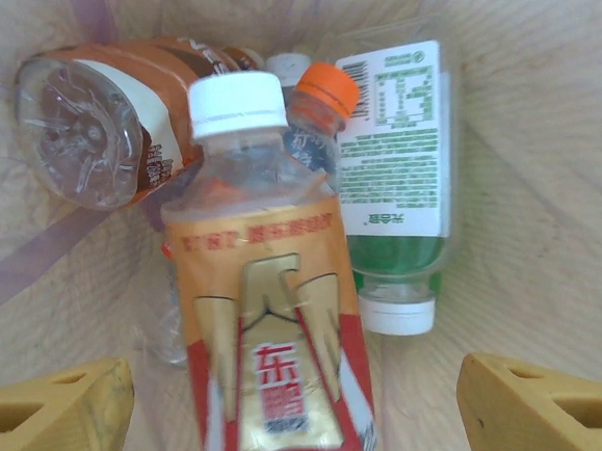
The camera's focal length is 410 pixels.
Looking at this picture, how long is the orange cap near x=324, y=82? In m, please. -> It's about 0.03 meters long.
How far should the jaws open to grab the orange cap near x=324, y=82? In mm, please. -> Approximately 16 millimeters.
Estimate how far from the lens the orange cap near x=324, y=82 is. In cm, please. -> Estimated at 19 centimeters.
